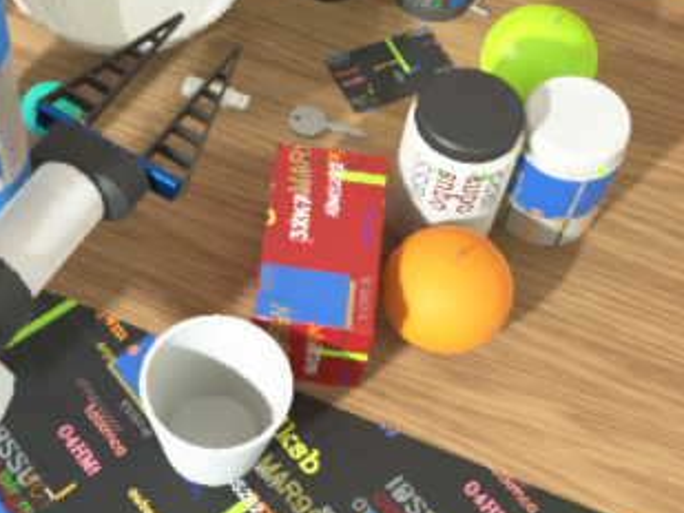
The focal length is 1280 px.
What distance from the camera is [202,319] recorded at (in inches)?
28.78

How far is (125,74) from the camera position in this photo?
2.453 ft

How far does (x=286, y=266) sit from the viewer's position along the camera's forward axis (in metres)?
0.758

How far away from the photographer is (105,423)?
0.776 meters

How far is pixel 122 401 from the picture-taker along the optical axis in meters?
0.784

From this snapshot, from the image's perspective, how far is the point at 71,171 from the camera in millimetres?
677
